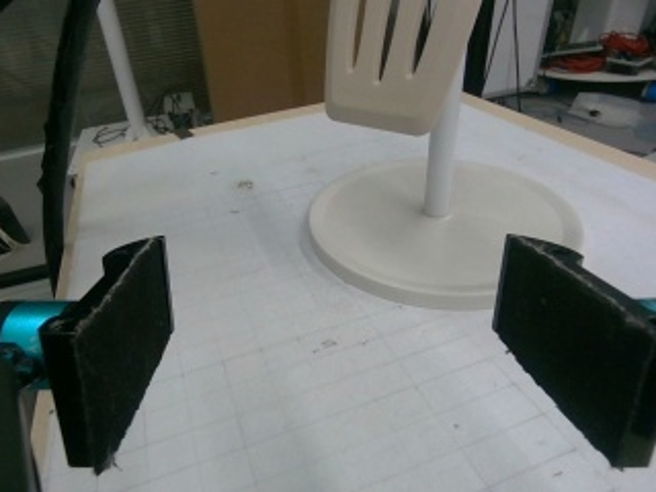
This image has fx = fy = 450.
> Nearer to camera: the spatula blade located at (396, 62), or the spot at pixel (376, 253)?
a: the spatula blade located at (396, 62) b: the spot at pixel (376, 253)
a
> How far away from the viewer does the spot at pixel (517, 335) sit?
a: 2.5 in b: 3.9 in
b
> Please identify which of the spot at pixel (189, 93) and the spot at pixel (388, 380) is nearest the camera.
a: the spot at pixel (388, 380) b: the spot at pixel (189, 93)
a
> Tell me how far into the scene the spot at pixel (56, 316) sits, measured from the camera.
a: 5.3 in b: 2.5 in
b
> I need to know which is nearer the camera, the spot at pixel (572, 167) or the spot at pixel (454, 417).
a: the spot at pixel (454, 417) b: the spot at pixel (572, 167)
a
